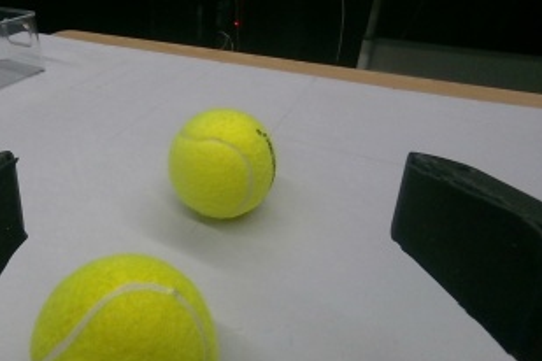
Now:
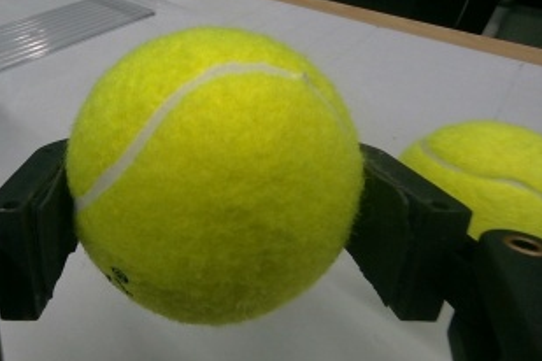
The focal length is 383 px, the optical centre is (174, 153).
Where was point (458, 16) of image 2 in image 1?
[337, 51]
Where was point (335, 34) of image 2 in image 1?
[188, 71]
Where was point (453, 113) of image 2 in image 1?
[258, 116]
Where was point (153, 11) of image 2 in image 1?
[43, 68]
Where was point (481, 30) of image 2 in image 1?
[356, 60]
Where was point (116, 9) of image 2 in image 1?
[7, 70]
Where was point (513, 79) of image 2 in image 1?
[307, 90]
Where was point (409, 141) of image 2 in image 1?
hidden
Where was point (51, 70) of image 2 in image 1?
out of view
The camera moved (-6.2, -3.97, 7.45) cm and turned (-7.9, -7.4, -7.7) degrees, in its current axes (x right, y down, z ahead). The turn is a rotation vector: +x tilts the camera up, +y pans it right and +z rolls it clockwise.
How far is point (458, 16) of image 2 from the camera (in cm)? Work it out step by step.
In image 1: (337, 51)
Lens distortion: small
Corrected for the turn = (337, 51) rotated by (7.9, 7.4, 7.7) degrees = (426, 12)
Shift in x = 426 − 458 = -32 px
Pixels from centre = 426 − 174 = 252 px
Depth = (focal length × move right − pixels from centre × move ahead) / shift = (383 × (-6.2) − 252 × 7.45) / (-32) = (-2374.6 − 1877.4) / (-32) = -4252 / (-32) = 132.9 cm
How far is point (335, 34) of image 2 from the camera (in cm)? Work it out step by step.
In image 1: (188, 71)
Lens distortion: small
Corrected for the turn = (188, 71) rotated by (7.9, 7.4, 7.7) degrees = (255, 18)
Shift in x = 255 − 335 = -80 px
Pixels from centre = 255 − 174 = 81 px
Depth = (focal length × move right − pixels from centre × move ahead) / shift = (383 × (-6.2) − 81 × 7.45) / (-80) = (-2374.6 − 603.45) / (-80) = -2978.05 / (-80) = 37.2 cm
